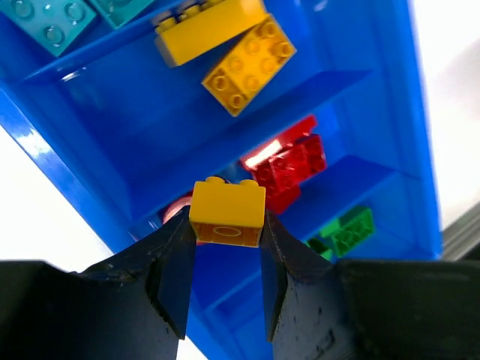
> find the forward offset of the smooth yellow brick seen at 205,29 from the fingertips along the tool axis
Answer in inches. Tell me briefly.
Approximately 3.6 inches.
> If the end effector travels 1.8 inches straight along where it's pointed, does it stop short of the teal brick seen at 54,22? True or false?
true
